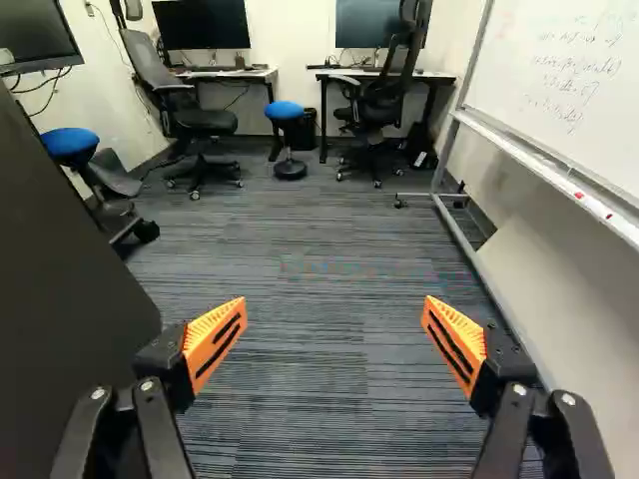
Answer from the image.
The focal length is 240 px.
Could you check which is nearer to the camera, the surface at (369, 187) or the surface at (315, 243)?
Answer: the surface at (315, 243)
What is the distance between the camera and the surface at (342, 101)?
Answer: about 8.7 ft
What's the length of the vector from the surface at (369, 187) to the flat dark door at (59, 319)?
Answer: about 6.7 ft
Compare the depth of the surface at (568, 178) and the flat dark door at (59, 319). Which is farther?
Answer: the surface at (568, 178)
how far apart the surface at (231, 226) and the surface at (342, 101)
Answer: about 6.5 ft
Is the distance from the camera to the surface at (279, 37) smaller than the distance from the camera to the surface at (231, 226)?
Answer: no
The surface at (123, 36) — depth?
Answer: about 4.7 ft
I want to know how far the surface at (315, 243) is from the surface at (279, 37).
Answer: about 7.3 ft
